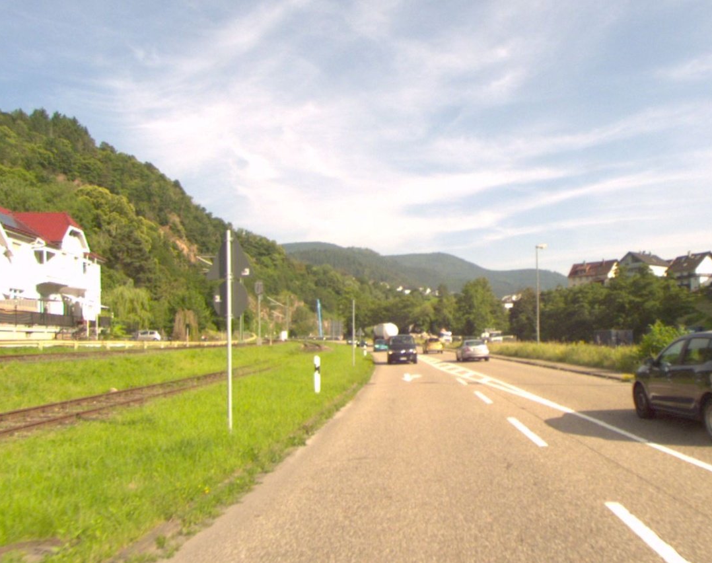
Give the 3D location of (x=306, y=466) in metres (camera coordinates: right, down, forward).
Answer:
(-0.64, 2.60, 8.35)

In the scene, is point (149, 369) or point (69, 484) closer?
point (69, 484)

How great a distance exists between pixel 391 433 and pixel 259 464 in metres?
3.31

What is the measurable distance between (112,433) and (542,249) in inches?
1489

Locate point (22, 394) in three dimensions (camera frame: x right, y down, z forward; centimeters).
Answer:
(-822, 294, 1620)

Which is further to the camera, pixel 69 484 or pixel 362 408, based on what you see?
pixel 362 408

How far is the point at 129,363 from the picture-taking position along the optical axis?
2557cm

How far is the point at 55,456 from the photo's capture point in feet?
29.5

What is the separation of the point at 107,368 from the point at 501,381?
572 inches

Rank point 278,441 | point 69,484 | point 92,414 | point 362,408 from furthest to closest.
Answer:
point 362,408 → point 92,414 → point 278,441 → point 69,484

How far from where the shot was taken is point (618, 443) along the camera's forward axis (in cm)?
832

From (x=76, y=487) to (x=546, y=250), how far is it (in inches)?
1610

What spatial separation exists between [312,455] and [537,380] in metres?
14.8

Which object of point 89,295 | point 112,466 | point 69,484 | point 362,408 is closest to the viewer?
point 69,484

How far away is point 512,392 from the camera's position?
17.5 metres

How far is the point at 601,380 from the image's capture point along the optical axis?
1980cm

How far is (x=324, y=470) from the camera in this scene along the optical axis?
7.96 metres

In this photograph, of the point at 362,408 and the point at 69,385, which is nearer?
the point at 362,408

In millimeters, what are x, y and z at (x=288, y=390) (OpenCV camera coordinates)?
(-1921, 3391, 18699)

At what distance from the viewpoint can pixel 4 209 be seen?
189 ft

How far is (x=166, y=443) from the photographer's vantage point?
375 inches

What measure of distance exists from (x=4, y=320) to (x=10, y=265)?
26.6 ft

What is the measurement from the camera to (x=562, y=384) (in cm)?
1913
